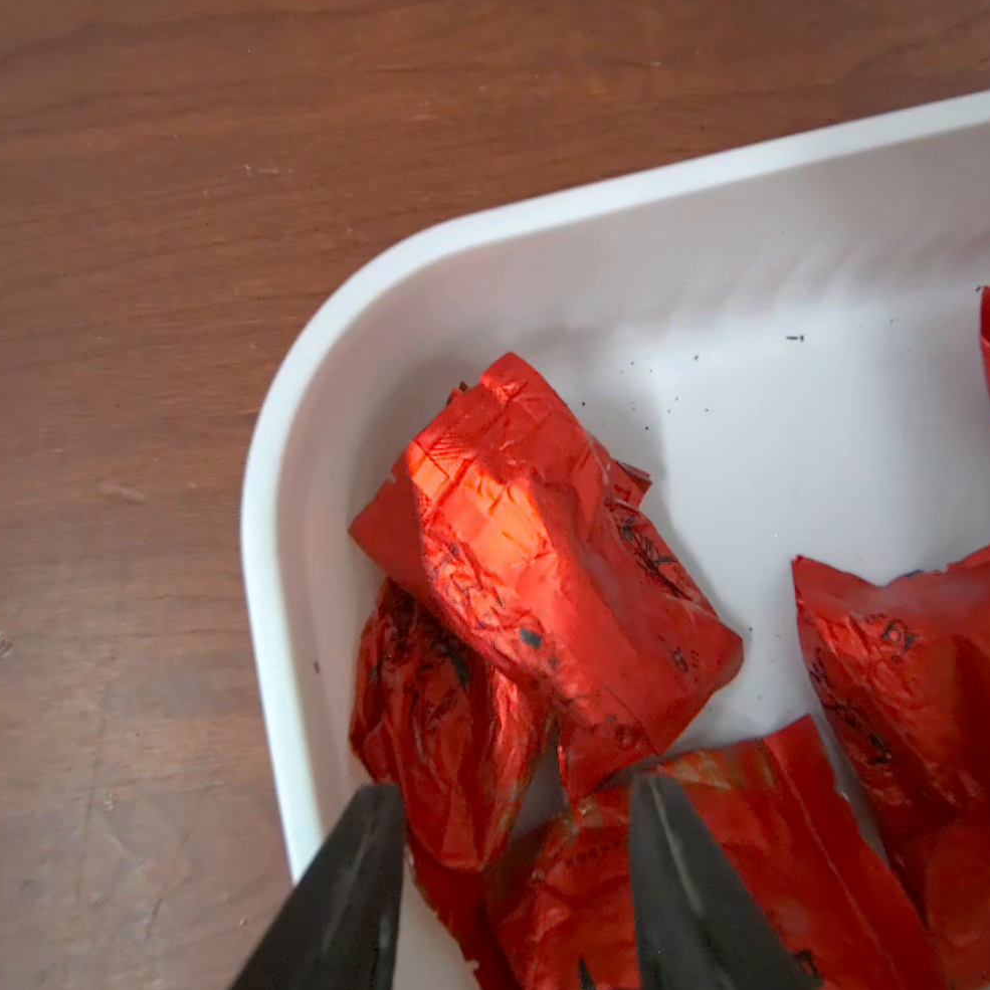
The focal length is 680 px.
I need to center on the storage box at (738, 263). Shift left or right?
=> Right.
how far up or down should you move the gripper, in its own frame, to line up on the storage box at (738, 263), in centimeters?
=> 5.1 cm up.
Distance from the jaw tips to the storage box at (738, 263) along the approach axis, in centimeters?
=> 10.0 cm.
